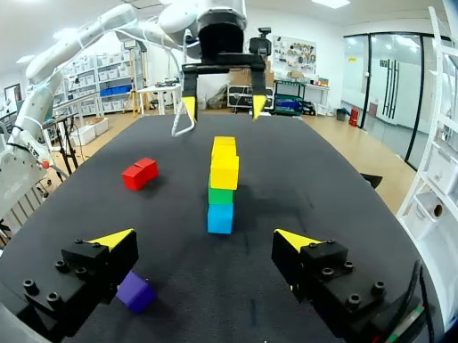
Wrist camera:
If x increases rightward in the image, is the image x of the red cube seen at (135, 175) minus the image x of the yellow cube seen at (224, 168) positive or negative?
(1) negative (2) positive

1

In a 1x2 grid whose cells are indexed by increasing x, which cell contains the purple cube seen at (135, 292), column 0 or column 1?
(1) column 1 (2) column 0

2

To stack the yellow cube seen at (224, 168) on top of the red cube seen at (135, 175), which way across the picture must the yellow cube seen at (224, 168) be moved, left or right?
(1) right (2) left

2

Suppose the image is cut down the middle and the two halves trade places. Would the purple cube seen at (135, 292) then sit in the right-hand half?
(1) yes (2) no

1

